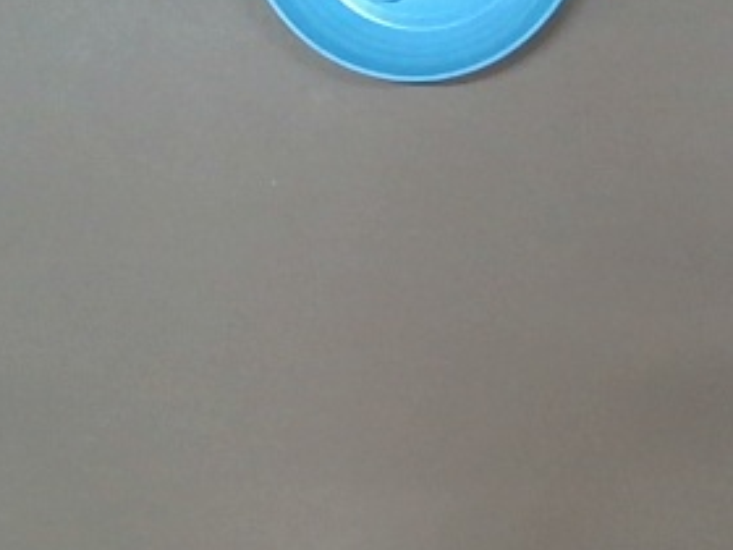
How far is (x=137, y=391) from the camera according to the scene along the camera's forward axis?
26.40 inches

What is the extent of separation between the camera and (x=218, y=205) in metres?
0.641

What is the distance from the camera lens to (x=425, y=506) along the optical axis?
2.150ft

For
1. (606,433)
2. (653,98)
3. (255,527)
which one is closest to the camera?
(653,98)

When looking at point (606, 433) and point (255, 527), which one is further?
point (255, 527)

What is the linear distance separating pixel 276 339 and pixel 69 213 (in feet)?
0.490

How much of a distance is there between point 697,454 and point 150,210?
374 mm

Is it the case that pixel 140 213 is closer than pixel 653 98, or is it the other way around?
pixel 653 98

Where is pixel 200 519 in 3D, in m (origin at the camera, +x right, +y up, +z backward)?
(-0.106, -0.160, -0.681)

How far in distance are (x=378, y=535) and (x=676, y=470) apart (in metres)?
0.197

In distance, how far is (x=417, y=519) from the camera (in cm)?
65.8

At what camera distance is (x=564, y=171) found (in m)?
0.604

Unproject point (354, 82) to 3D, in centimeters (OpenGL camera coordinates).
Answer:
(-0.6, 11.5, -61.5)

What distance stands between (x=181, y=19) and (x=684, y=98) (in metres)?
0.304

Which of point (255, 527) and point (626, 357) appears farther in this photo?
point (255, 527)

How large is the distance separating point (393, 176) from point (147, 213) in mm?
155

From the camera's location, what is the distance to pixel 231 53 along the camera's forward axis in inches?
24.52

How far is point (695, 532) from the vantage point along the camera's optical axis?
631 mm

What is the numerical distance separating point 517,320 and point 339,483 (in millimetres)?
157

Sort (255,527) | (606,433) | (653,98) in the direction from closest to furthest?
(653,98), (606,433), (255,527)

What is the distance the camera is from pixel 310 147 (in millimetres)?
626

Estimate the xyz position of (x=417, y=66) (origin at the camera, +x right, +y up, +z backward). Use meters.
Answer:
(0.031, 0.121, -0.591)

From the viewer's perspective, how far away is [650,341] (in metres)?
0.614
